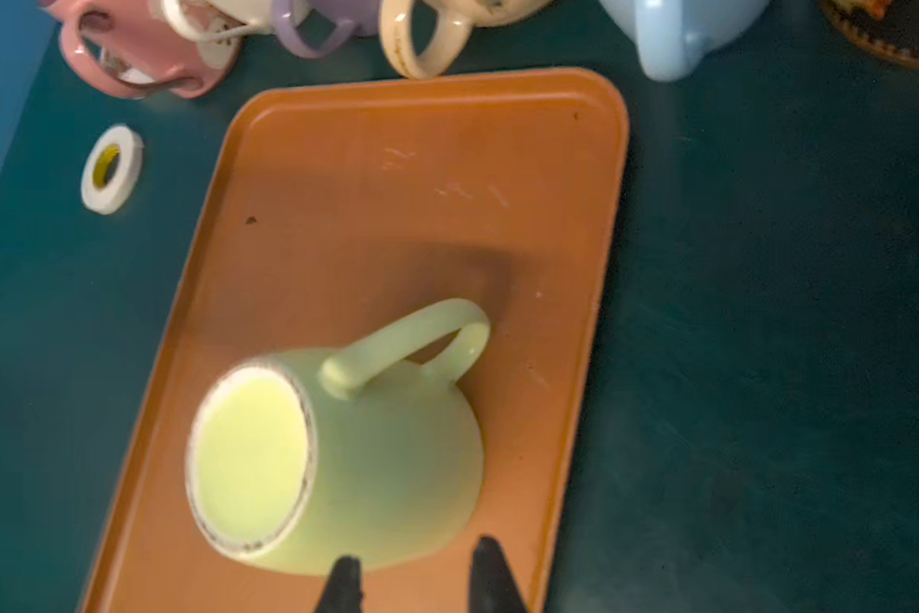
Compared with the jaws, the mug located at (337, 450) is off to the left.
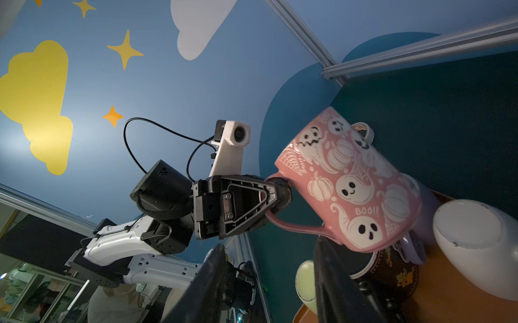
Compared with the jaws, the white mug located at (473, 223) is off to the right.
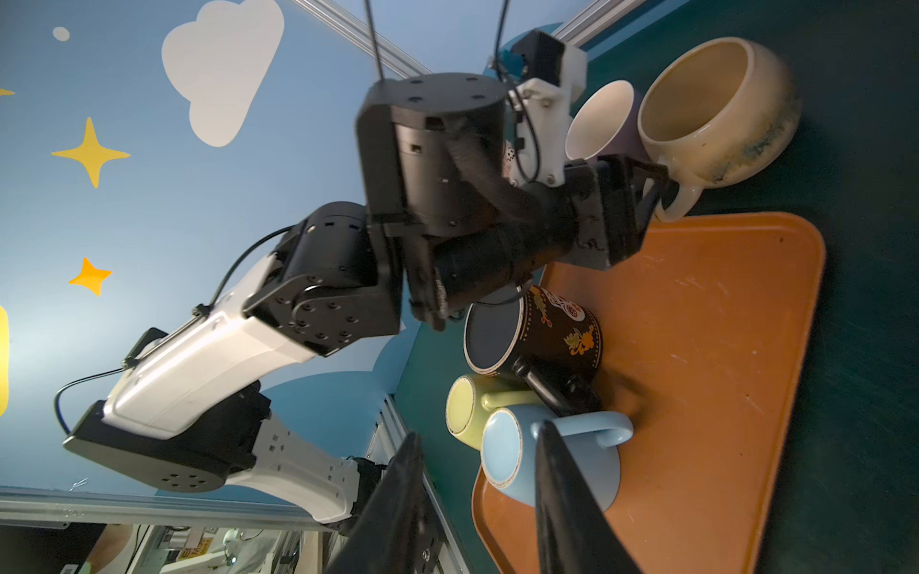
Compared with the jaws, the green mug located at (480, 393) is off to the right.
